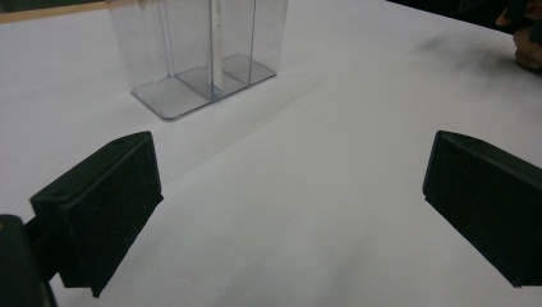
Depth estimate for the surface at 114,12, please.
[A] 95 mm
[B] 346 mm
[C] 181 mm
C
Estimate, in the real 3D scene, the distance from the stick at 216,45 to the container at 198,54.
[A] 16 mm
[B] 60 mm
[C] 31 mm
A
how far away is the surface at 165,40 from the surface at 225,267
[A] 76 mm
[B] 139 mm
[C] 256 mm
B
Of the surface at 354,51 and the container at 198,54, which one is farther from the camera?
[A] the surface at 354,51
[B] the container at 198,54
A
